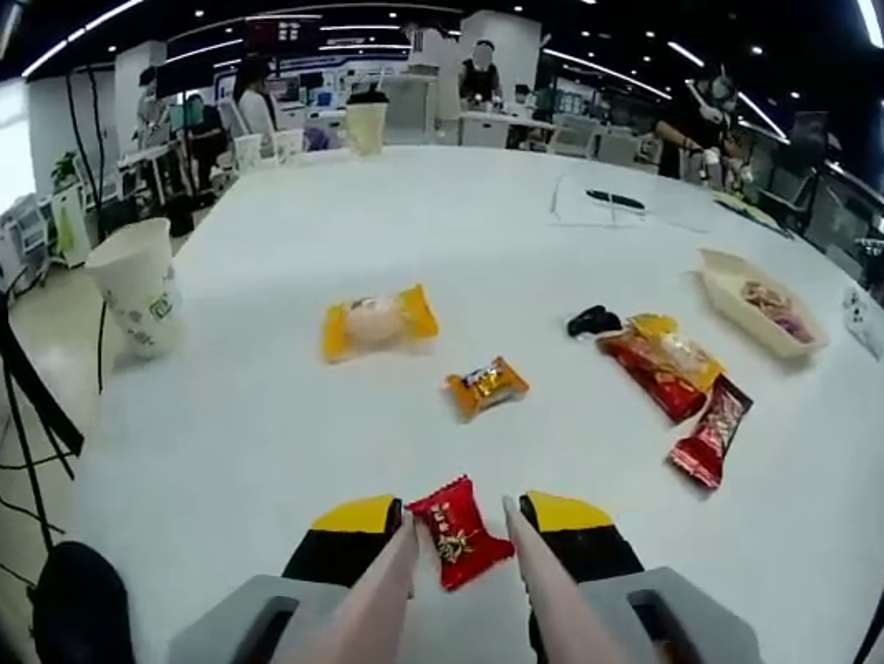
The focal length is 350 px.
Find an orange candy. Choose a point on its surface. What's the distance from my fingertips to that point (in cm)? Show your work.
Where the fingertips would meet: pixel (447, 468), depth ≈ 12.4 cm
Orange candy: pixel (486, 385), depth ≈ 18.9 cm
Ahead = object depth - fingertip depth = 18.9 - 12.4 = 6.5 cm
Right of the fingertips ≈ 2.0 cm
Down from the fingertips ≈ -2.2 cm
Distance = sqrt(ahead^2 + right^2 + down^2) = sqrt(6.5^2 + 2.0^2 + (-2.2)^2) = 7.1 cm
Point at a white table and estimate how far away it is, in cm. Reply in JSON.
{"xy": [413, 224], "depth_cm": 38.1}
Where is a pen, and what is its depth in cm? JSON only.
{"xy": [612, 198], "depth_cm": 56.4}
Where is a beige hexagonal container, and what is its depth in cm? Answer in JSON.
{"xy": [755, 311], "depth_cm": 25.5}
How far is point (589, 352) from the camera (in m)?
0.23
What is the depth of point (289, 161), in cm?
61.4
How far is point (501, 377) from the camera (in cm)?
19.4
